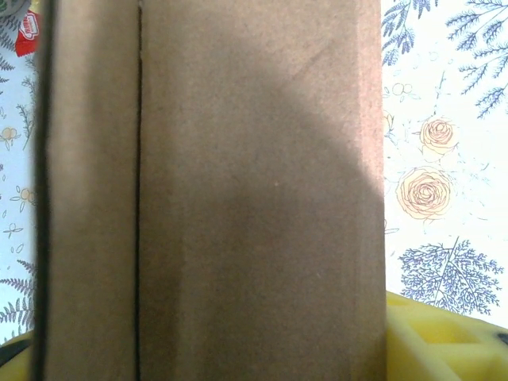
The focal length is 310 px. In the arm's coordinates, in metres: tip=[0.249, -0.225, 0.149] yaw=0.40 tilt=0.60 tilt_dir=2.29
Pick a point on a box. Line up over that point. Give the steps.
Box: pixel (239, 191)
Going straight down, the gripper lands at: (262, 304)
Gap right in the image ≈ 0.003 m
Gap up in the image ≈ 0.030 m
Image right, in the arm's axes = (cos(yaw), sin(yaw)) = (cos(0.40), sin(0.40)) = (0.921, 0.389)
Image up, in the arm's axes = (-sin(yaw), cos(yaw)) = (-0.389, 0.921)
Move = gap right * image right + gap up * image up = 0.003 * (0.921, 0.389) + 0.030 * (-0.389, 0.921) = (-0.009, 0.029) m
Target = tip + move = (0.249, -0.225) + (-0.009, 0.029) = (0.240, -0.196) m
Length of the move = sqrt((-0.009)^2 + 0.029^2) = 0.030 m
Lined up already (within 0.02 m)? 0.030 >= 0.02, so no
